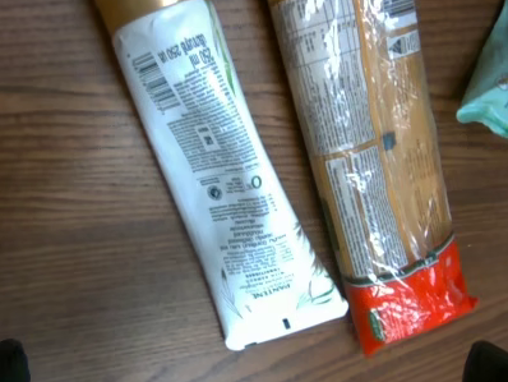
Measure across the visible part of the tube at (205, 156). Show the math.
Actual size ≈ 5.3 cm
Edge pixels: (162, 173), (258, 136)
Size in the image = √((258 - 162)² + (173 - 136)²) = 103 px
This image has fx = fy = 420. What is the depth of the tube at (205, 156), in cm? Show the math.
Distance = focal length · actual size / size in the image = 420 · 5.3 / 103 = 21.6 cm
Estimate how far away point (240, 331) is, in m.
0.24
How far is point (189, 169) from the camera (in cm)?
20.7
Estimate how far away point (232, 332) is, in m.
0.24
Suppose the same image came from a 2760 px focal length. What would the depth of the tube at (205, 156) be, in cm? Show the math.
Distance = focal length · actual size / size in the image = 2760 · 5.3 / 103 = 142.0 cm
